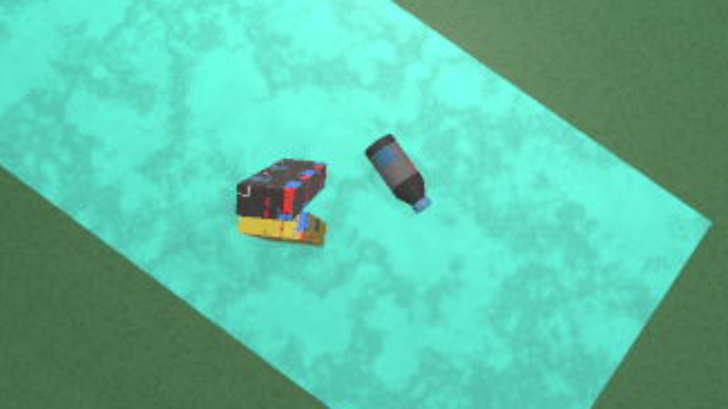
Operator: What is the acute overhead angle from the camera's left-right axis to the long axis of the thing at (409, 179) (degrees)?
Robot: 55
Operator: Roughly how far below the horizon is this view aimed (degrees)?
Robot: 82
